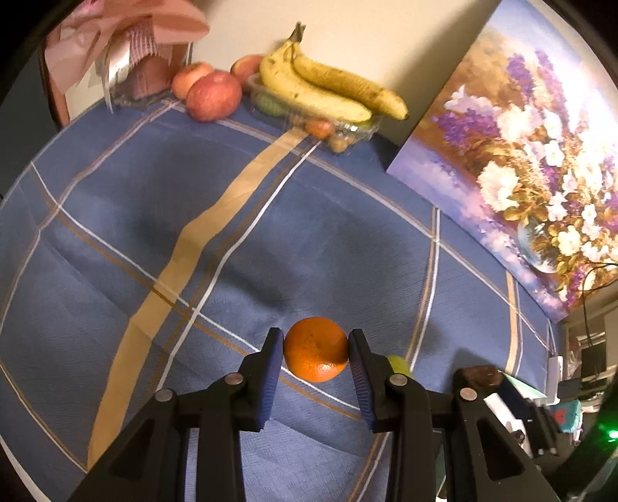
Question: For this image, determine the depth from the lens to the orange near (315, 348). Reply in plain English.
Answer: From the viewpoint of this photo, the orange near (315, 348) is 110 mm away.

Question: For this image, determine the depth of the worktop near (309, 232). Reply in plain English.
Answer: From the viewpoint of this photo, the worktop near (309, 232) is 224 mm away.

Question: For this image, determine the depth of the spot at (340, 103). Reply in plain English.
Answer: From the viewpoint of this photo, the spot at (340, 103) is 237 mm away.

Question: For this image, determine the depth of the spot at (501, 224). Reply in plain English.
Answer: From the viewpoint of this photo, the spot at (501, 224) is 281 mm away.

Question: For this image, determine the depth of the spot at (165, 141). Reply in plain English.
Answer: From the viewpoint of this photo, the spot at (165, 141) is 217 mm away.

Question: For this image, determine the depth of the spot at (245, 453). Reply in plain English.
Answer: From the viewpoint of this photo, the spot at (245, 453) is 137 mm away.

